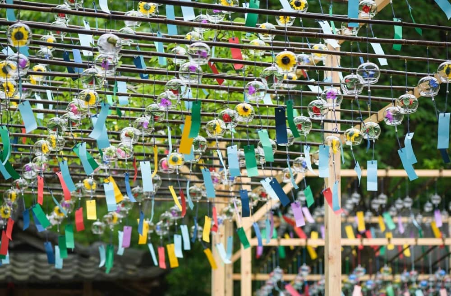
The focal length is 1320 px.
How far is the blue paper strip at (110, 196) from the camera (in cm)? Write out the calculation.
Edges: (107, 182), (113, 211)
Physical span ≈ 19.4 cm
Span in pixels = sqrt((113 - 107)^2 + (211 - 182)^2) = 30 px
Distance from the camera = focal length * physical span / span in pixels = 1320 * 19.4 / 30 = 853.6 cm
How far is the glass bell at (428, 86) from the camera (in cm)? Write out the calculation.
Edges: (417, 86), (439, 86)
Physical span ≈ 13.5 cm
Span in pixels = 439 - 417 = 22 px
Distance from the camera = focal length * physical span / span in pixels = 1320 * 13.5 / 22 = 810.0 cm
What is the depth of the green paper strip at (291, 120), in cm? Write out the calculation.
Edges: (287, 100), (295, 137)
Physical span ≈ 21.3 cm
Span in pixels = sqrt((295 - 287)^2 + (137 - 100)^2) = 38 px
Distance from the camera = focal length * physical span / span in pixels = 1320 * 21.3 / 38 = 739.9 cm
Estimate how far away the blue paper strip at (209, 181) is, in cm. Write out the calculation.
Edges: (205, 168), (211, 198)
Physical span ≈ 19.4 cm
Span in pixels = sqrt((211 - 205)^2 + (198 - 168)^2) = 31 px
Distance from the camera = focal length * physical span / span in pixels = 1320 * 19.4 / 31 = 826.1 cm
